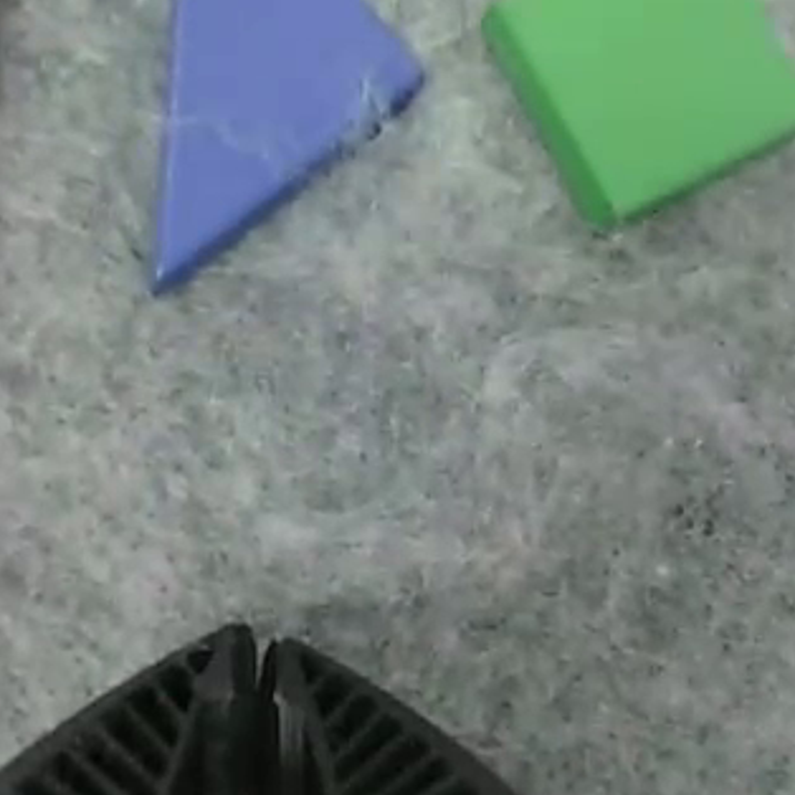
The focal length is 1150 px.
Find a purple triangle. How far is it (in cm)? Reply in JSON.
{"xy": [256, 54], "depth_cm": 15.6}
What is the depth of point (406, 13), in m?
0.169
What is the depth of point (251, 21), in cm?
15.7
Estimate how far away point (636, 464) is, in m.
0.163
